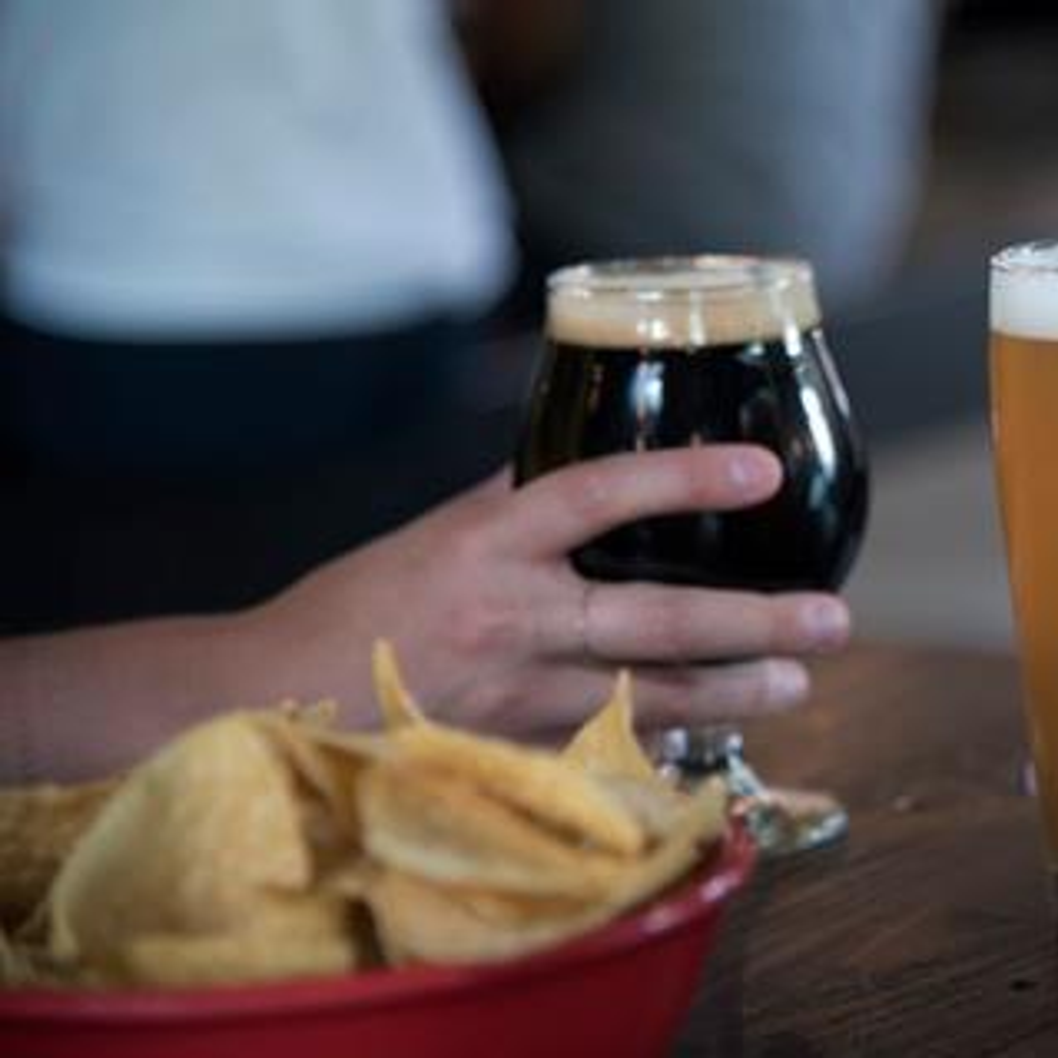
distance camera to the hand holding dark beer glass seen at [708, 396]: 45.1 inches
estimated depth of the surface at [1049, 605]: 41.7 inches
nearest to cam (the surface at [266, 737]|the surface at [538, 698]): the surface at [266, 737]
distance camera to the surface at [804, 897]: 43.4 inches
